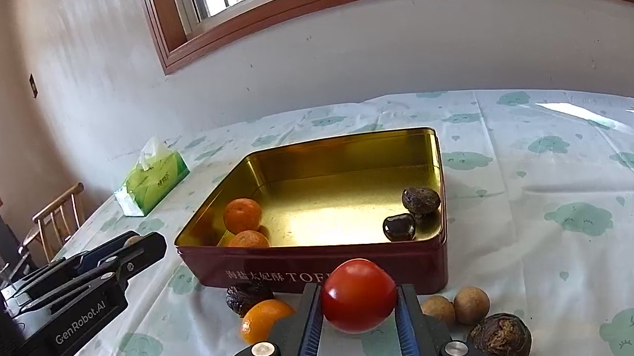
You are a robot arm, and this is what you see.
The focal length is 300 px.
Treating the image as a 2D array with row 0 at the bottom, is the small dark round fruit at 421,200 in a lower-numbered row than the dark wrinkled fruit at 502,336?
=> no
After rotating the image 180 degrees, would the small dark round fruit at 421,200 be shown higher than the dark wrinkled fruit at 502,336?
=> no
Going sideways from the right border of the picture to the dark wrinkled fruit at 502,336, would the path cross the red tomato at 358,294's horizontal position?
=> no
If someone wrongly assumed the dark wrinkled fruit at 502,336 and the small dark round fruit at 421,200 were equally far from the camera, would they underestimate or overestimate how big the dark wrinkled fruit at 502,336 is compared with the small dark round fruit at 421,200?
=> overestimate
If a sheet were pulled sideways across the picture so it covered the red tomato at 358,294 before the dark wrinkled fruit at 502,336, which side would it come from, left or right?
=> left
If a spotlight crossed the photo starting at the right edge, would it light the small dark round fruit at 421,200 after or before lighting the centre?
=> before
